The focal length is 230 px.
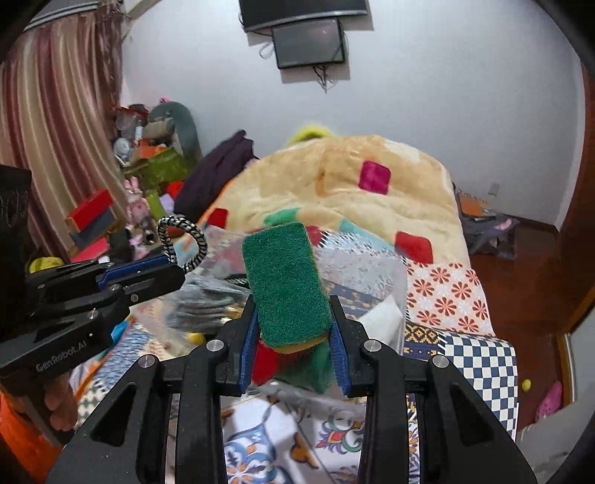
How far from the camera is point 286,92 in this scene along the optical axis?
1.21 meters

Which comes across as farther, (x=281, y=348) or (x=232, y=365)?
(x=281, y=348)

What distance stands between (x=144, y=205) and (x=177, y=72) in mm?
1179

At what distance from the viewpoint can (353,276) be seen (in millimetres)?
352

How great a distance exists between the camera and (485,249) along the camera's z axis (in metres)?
0.95

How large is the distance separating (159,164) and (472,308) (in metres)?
1.77

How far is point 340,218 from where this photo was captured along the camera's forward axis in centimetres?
46.1

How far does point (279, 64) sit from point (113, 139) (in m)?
1.53

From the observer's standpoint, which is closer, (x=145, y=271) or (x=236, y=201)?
(x=145, y=271)

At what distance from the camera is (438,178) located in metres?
0.56

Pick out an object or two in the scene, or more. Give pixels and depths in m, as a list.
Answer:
- patterned spread [461, 298]: 0.310 m
- sponge [285, 287]: 0.109 m

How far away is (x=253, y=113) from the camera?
4.484ft

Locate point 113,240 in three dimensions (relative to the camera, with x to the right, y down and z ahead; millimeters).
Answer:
(-656, -24, 668)

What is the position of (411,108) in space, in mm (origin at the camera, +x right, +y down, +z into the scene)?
(707, -808, 1033)

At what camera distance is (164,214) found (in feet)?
3.27

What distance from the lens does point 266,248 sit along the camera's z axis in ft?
0.39

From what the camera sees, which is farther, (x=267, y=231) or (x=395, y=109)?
(x=395, y=109)

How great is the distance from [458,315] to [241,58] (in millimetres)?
1678
